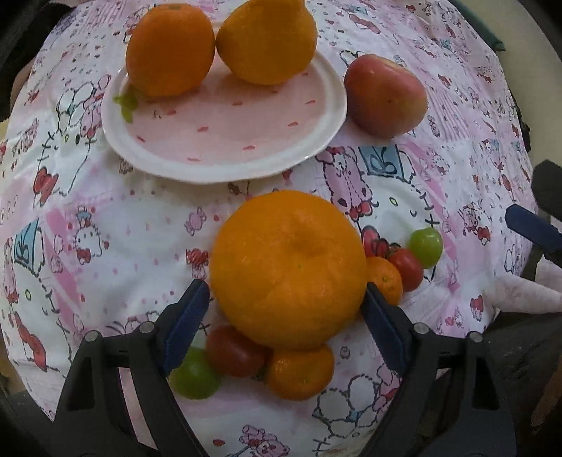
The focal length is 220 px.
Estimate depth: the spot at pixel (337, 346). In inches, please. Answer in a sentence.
From where the picture was taken, the spot at pixel (337, 346) is about 5.1in away.
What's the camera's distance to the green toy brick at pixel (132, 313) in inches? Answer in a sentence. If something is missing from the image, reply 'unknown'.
unknown
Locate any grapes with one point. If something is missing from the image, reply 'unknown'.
(195, 378)
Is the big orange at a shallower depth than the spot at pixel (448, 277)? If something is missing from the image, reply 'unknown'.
yes
